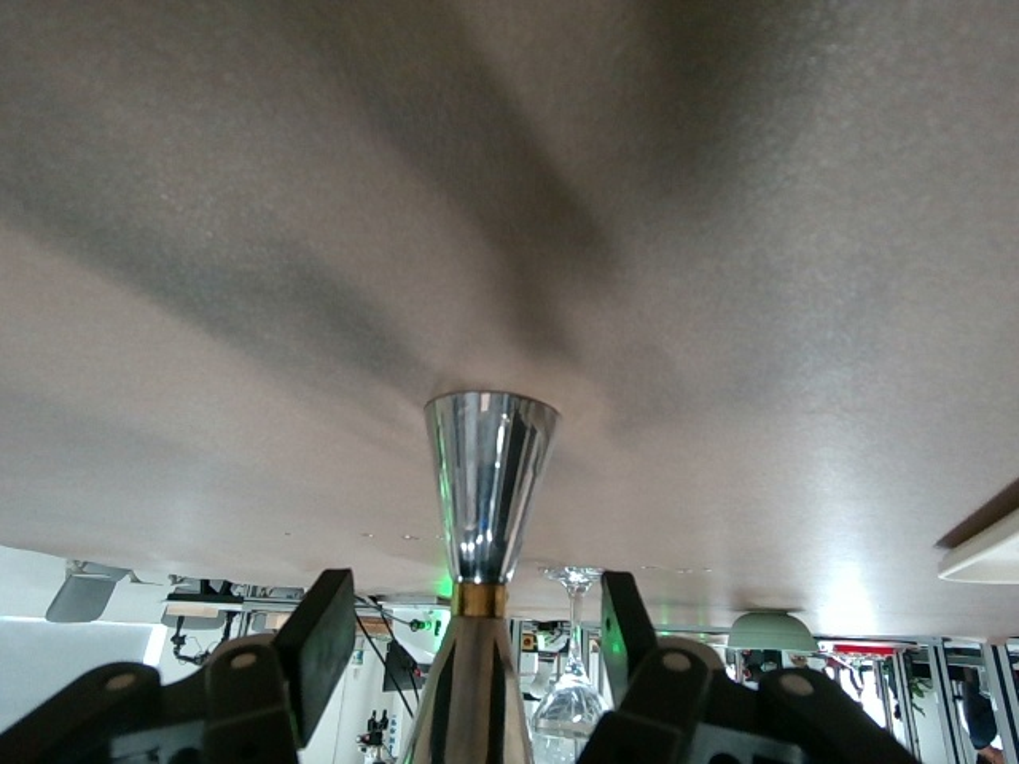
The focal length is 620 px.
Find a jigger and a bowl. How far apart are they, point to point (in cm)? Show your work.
Jigger: pixel (488, 476), depth ≈ 16.7 cm
Bowl: pixel (779, 632), depth ≈ 94.4 cm
Difference in the image plane ≈ 54.4 cm
Depth difference = 94.4 - 16.7 = 77.7 cm
Total distance = √(difference in the image plane² + depth difference²) = √(54.4² + 77.7²) = 94.9 cm
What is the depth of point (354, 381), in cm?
16.2
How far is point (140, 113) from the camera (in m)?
0.079
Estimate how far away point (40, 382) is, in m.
0.174
